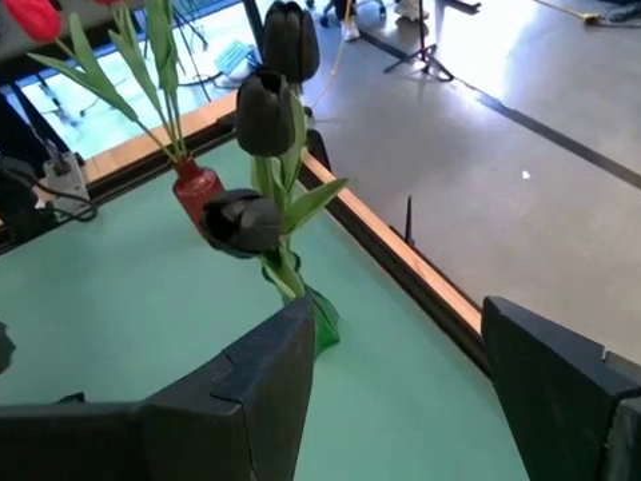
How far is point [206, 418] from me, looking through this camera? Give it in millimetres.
about 47 mm
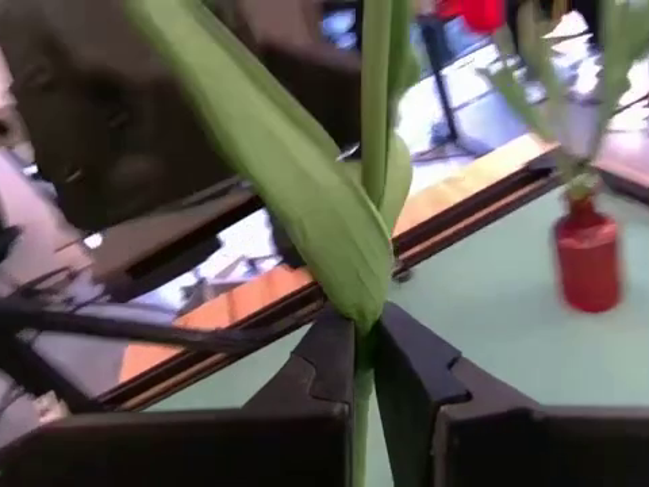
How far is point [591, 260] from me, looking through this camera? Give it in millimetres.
about 392 mm
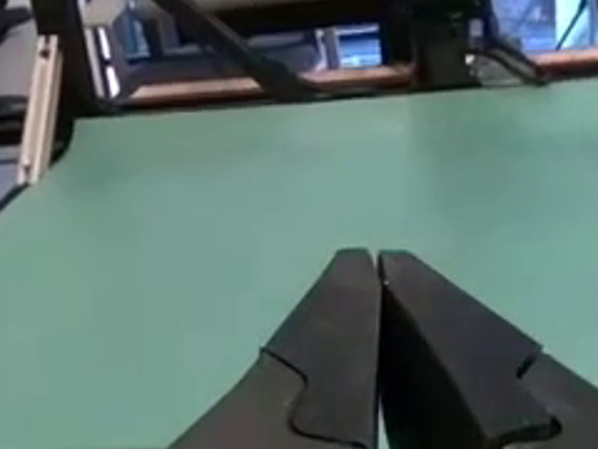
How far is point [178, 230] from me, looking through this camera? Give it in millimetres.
about 576 mm
